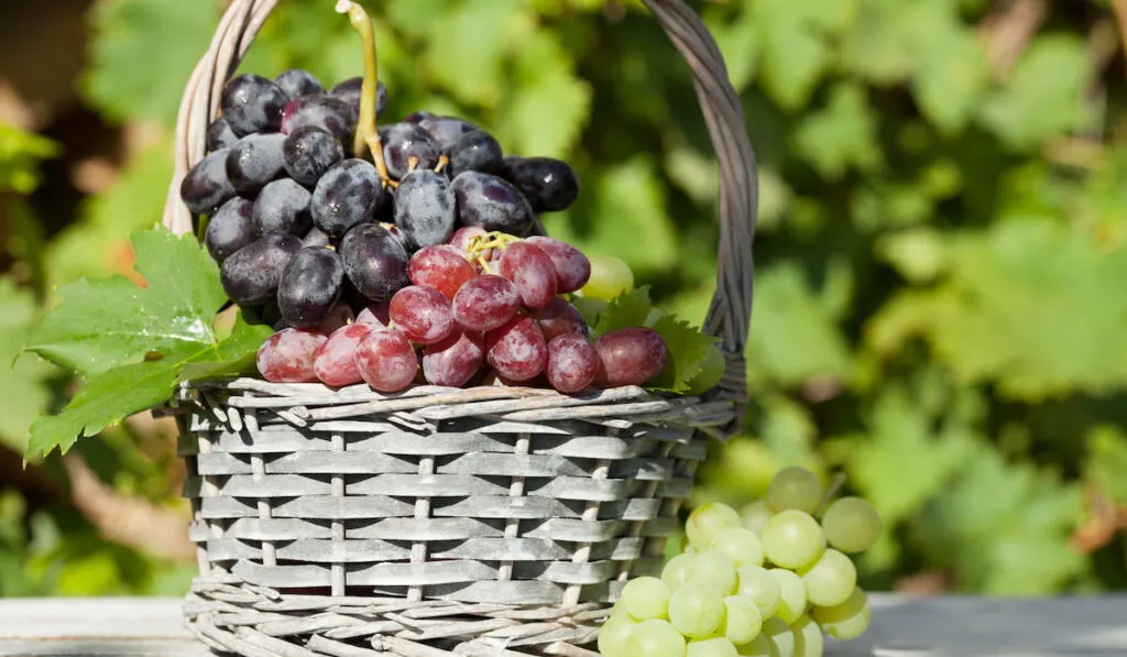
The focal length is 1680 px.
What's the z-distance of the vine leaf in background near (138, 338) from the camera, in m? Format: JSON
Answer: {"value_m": 0.549}
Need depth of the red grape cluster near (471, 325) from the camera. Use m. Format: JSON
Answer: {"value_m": 0.511}
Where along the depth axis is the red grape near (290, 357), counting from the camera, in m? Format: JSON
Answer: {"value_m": 0.520}
